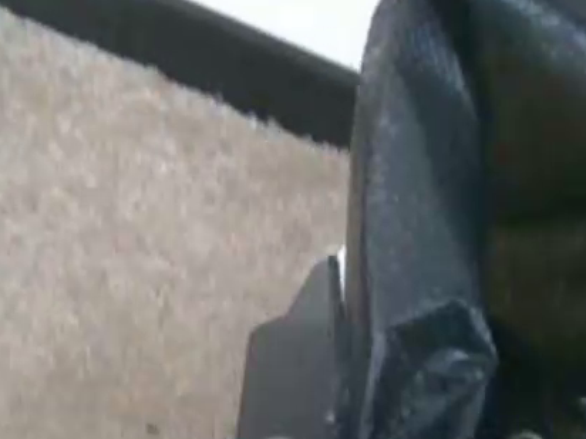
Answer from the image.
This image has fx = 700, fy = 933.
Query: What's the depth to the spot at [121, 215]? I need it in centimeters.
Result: 45.9
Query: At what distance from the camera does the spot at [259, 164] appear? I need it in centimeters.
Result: 50.3
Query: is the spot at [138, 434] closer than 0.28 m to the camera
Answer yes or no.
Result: no
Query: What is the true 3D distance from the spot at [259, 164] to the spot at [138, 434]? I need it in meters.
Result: 0.174
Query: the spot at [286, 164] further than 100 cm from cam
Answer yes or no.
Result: no
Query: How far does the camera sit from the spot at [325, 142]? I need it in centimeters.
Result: 52.3
